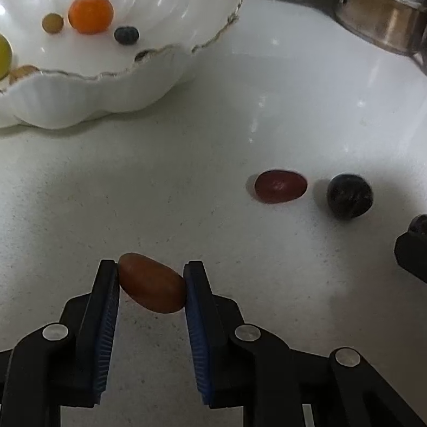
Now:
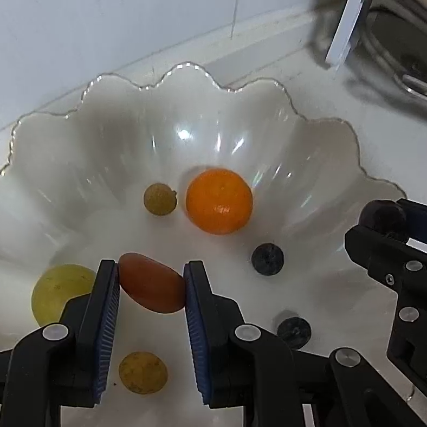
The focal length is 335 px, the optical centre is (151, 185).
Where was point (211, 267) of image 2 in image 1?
[85, 47]
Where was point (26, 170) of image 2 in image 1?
out of view
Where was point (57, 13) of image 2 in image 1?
out of view
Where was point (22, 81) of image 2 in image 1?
out of view
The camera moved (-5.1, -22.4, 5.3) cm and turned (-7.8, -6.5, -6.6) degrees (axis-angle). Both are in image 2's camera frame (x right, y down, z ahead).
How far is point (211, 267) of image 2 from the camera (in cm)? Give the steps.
Same point in image 1: (85, 47)
Lens distortion: too large to triangulate
Estimated depth ≈ 21.6 cm
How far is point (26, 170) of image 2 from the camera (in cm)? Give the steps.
Same point in image 1: out of view, so can't triangulate
Estimated depth ≈ 20.6 cm
